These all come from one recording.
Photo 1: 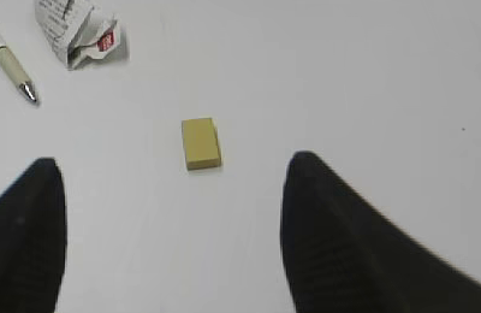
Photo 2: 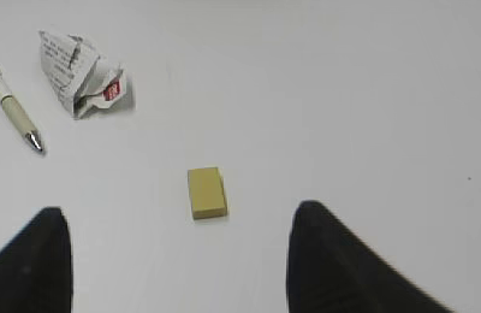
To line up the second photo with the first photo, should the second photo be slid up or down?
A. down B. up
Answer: B
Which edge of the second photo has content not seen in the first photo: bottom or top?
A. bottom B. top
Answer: B
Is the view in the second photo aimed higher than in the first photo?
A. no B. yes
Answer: B
